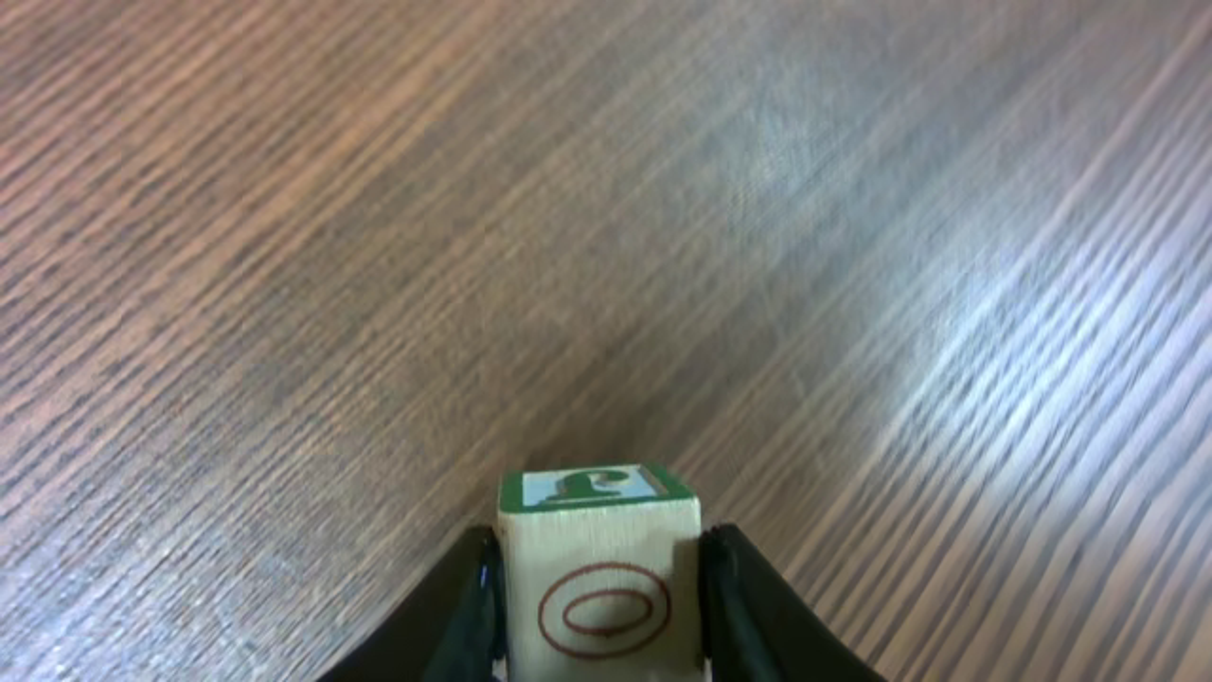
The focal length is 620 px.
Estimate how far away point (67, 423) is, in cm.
10.6
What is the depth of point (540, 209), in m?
0.125
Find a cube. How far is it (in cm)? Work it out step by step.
Position in the image: (599, 527)
Edges: (507, 574), (696, 572)
Apparent size = √((696 − 507)² + (574 − 572)²) = 189 px
Physical size ≈ 2.7 cm
Depth = focal length × physical size ÷ apparent size = 620 × 2.7 ÷ 189 = 8.9 cm
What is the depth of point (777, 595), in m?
0.069
